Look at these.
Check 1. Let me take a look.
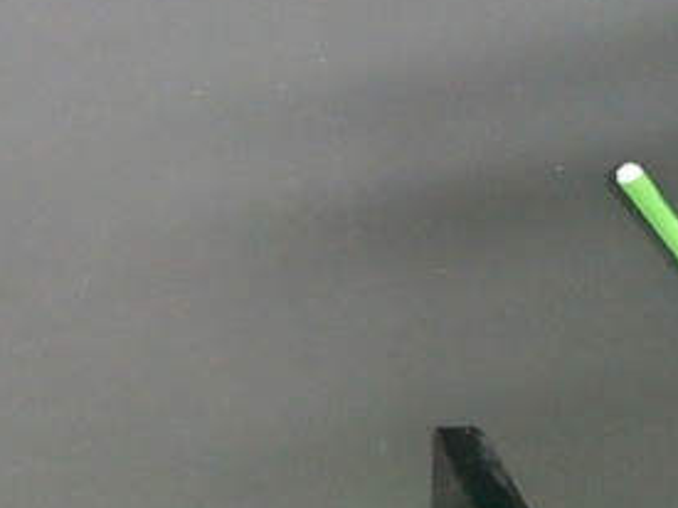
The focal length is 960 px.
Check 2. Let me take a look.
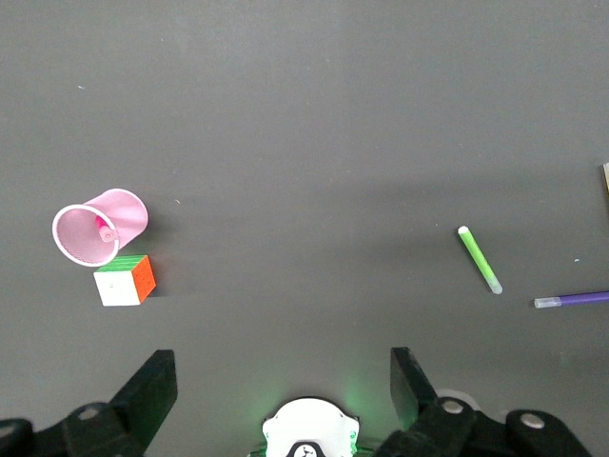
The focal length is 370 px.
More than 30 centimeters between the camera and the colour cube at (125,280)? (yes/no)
yes
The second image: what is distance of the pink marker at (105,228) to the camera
roughly 51.2 centimeters
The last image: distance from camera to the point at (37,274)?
roughly 63.6 centimeters
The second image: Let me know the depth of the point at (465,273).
roughly 59.2 centimeters
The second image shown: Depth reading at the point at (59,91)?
roughly 52.2 centimeters
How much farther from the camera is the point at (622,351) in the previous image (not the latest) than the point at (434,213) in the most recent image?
9.3 centimeters
